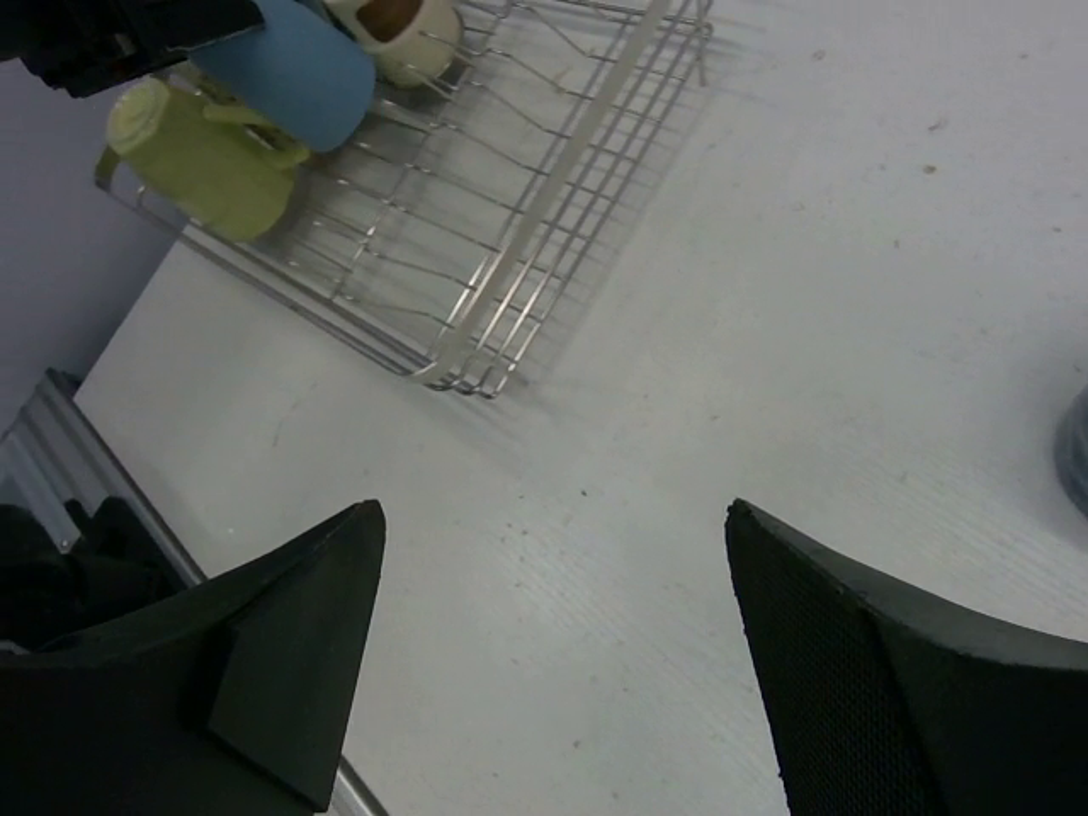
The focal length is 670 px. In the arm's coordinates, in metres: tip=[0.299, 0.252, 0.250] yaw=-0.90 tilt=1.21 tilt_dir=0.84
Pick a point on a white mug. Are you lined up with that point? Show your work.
White mug: pixel (410, 38)
Where the gripper would land if it went straight down: (737, 572)
Offset right in the image ~ -0.184 m
Offset up in the image ~ 0.372 m
Image right, in the arm's axes = (cos(yaw), sin(yaw)) = (cos(-0.90), sin(-0.90)) = (0.622, -0.783)
Image up, in the arm's axes = (-sin(yaw), cos(yaw)) = (0.783, 0.622)
Move = offset right * image right + offset up * image up = -0.184 * (0.622, -0.783) + 0.372 * (0.783, 0.622) = (0.177, 0.375) m
Target = tip + move = (0.299, 0.252) + (0.177, 0.375) = (0.476, 0.627) m
Length of the move = sqrt(0.177**2 + 0.375**2) = 0.415 m
Lined up (within 0.02 m)? 0.415 >= 0.02, so no
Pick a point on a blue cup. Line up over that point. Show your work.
Blue cup: pixel (293, 68)
Where the gripper would land if it went straight down: (737, 572)
Offset right in the image ~ -0.220 m
Offset up in the image ~ 0.301 m
Image right, in the arm's axes = (cos(yaw), sin(yaw)) = (cos(-0.90), sin(-0.90)) = (0.622, -0.783)
Image up, in the arm's axes = (-sin(yaw), cos(yaw)) = (0.783, 0.622)
Move = offset right * image right + offset up * image up = -0.220 * (0.622, -0.783) + 0.301 * (0.783, 0.622) = (0.099, 0.359) m
Target = tip + move = (0.299, 0.252) + (0.099, 0.359) = (0.398, 0.611) m
Length of the move = sqrt(0.099**2 + 0.359**2) = 0.372 m
Lined up before the move (within 0.02 m)? 0.372 >= 0.02, so no
